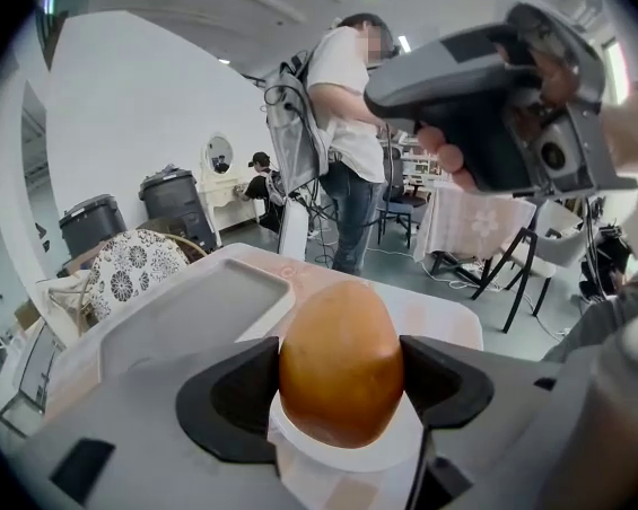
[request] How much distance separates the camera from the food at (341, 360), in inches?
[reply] 2.8 in or so.
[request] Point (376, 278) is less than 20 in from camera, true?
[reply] No
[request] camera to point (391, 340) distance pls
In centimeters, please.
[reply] That's 8.1 cm.
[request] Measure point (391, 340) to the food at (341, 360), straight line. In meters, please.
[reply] Estimated: 0.030 m.
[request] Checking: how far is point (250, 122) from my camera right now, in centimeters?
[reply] Point (250, 122) sits about 244.8 cm away.
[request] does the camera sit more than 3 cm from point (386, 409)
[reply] Yes
